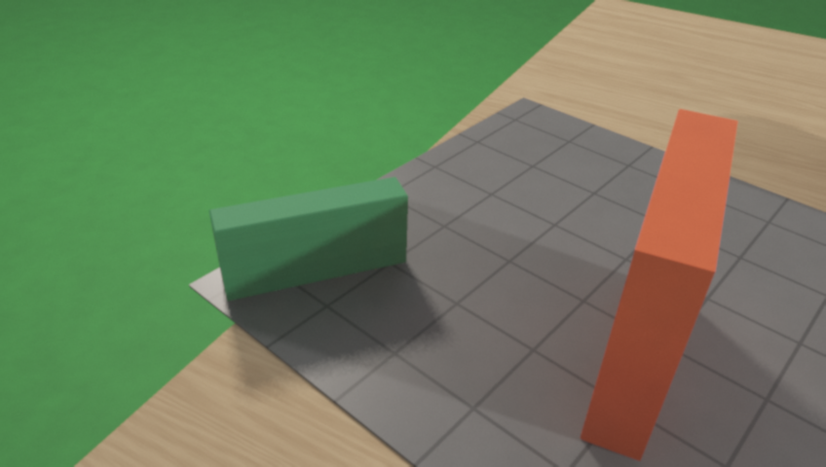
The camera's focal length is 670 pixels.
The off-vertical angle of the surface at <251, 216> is 90°.
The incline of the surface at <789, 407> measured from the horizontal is 0°.
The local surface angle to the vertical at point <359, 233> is 0°.
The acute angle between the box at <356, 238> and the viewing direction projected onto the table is 68°.
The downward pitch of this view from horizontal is 37°.
